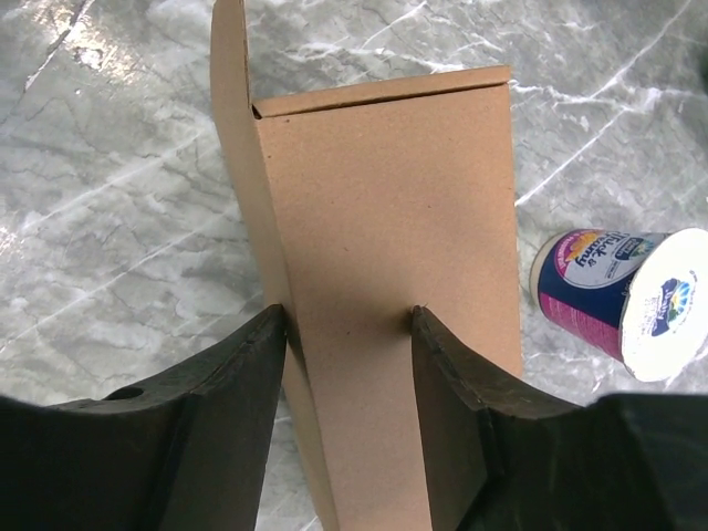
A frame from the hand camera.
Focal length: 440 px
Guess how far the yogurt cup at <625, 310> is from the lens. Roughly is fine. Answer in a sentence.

I'd estimate 0.18 meters.

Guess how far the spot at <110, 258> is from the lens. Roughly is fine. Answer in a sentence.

I'd estimate 0.15 meters.

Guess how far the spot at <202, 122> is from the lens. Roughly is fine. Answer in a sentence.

I'd estimate 0.16 meters.

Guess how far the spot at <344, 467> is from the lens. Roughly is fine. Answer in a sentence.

I'd estimate 0.15 meters.

